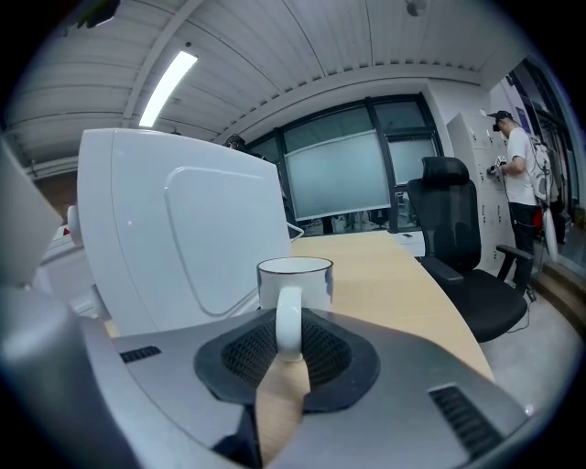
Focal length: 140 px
What depth would a depth sensor at the camera report for pixel column 328, row 190? In feet, please. Round it. Just the number.

7

What depth would a depth sensor at the camera report for pixel column 262, row 128? In feet, please. Round it. Just the number.

7

What depth would a depth sensor at the camera report for pixel column 204, row 132? In feet, please. Round it. Just the number.

7

What depth would a depth sensor at the camera report for pixel column 299, row 154? In feet, please. Round it. Just the number.

8

What depth would a depth sensor at the camera report for pixel column 330, row 146? In feet, please. Round it. Just the number.

7

What depth would a depth sensor at the camera report for pixel column 292, row 131? In feet, please. Round it. Just the number.

7

Is pixel column 243, row 119 nearer the camera than the wooden table located at column 403, row 274, or is it the reverse?

wooden table located at column 403, row 274

